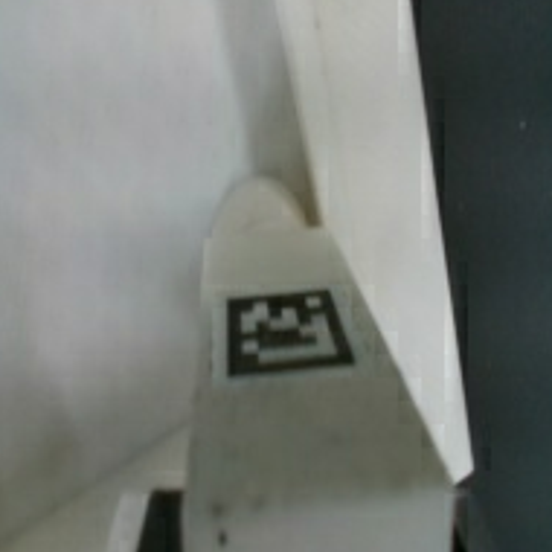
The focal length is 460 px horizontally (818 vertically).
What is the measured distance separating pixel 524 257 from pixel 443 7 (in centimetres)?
5.5

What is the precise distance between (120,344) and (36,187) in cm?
3.5

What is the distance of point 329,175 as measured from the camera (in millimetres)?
113

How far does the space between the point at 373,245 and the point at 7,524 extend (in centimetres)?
13.0

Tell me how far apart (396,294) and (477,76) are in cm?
5.0

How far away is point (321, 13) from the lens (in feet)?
0.344

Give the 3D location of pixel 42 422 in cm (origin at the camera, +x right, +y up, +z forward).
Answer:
(-7.5, -2.6, 14.6)

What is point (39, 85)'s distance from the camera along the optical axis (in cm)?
12.6

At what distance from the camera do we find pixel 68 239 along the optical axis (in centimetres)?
13.5

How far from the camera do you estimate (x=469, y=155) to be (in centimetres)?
14.3

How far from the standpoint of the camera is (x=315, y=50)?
0.106 m

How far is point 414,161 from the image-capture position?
11.3 centimetres

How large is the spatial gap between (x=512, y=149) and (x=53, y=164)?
0.137 m

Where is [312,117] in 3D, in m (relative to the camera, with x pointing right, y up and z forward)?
(0.009, 0.021, 0.109)

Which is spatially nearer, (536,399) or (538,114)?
(538,114)

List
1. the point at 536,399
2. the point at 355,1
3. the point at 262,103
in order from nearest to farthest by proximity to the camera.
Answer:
the point at 355,1, the point at 262,103, the point at 536,399

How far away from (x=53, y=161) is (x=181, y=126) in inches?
1.46

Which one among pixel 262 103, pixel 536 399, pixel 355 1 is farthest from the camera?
pixel 536 399

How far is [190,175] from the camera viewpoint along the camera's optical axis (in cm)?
13.5

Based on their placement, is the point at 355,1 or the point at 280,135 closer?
the point at 355,1

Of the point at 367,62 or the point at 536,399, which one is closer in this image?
the point at 367,62

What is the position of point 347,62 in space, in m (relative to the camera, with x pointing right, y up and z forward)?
(0.016, 0.028, 0.107)

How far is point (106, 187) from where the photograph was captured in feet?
0.437
